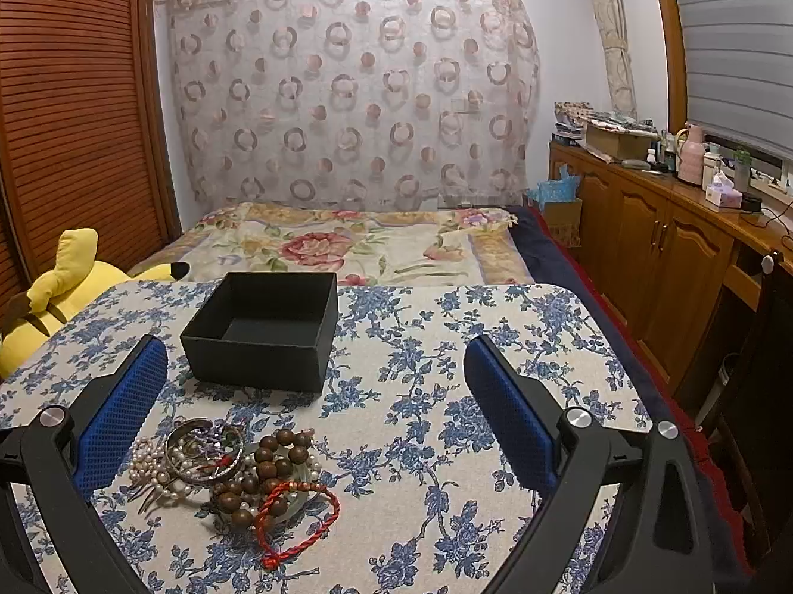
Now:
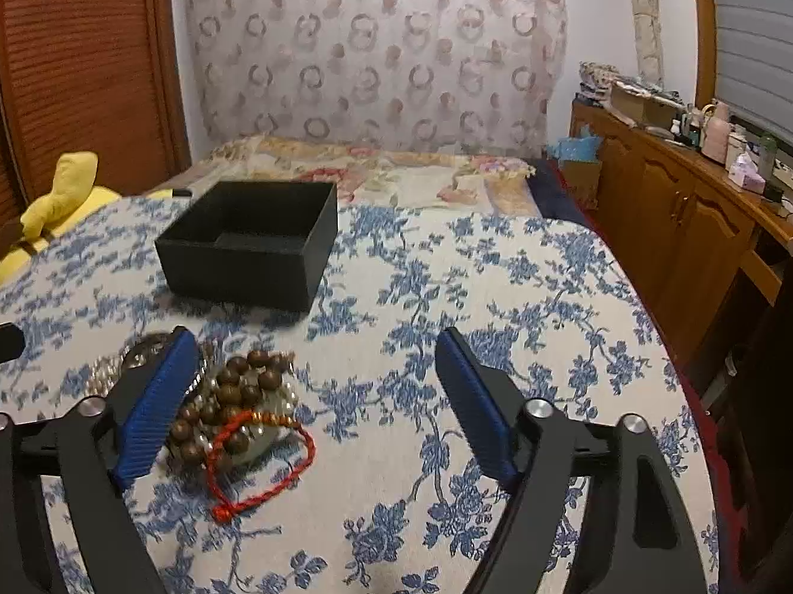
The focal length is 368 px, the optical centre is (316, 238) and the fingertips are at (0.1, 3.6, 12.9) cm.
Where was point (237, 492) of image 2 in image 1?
[280, 545]
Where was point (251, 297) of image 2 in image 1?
[270, 383]
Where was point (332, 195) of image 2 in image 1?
[333, 286]
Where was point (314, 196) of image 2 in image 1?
[316, 286]
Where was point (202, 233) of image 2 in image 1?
[217, 322]
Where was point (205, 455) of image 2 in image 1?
[254, 518]
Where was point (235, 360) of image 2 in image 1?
[267, 440]
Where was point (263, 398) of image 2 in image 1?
[293, 469]
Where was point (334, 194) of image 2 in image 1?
[334, 283]
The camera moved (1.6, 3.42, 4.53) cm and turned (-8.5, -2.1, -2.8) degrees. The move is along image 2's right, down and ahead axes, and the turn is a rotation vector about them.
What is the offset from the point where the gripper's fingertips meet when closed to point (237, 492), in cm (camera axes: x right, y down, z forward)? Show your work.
In image 1: (280, 545)
Lens distortion: large, but it mostly cancels out here
Corrected for the turn = (280, 545) rotated by (8.5, 2.1, 2.8) degrees = (284, 460)
Parallax in x = 284 - 237 = 47 px
Pixels from centre = 284 - 316 = -32 px
Depth = (focal length × move right - pixels from centre × move ahead) / parallax = (368 × 1.6 - (-32) × 4.53) / 47 = (588.8 - (-144.96)) / 47 = 733.76 / 47 = 15.6 cm
Right of the camera ≈ -4.1 cm
Down from the camera ≈ 13.4 cm
Offset = (right, down, depth) - fingertips = (-4.1, 13.4, 15.6) - (0.1, 3.6, 12.9) = (-4.2, 9.8, 2.7) cm
Between the fingers? no
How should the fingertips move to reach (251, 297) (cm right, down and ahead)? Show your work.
In image 1: (270, 383)
Lens distortion: too large to triangulate
Depth ≈ 28.5 cm
Right of the camera = (x - centre x) × depth / focal length = (251 - 316) × 28.5 / 368 = -5.0 cm
Down from the camera = (y - centre y) × depth / focal length = (297 - 238) × 28.5 / 368 = 4.6 cm
Offset = (right, down, depth) - fingertips = (-5.0, 4.6, 28.5) - (0.1, 3.6, 12.9) = (-5.1, 1.0, 15.6) cm
Between the fingers? no
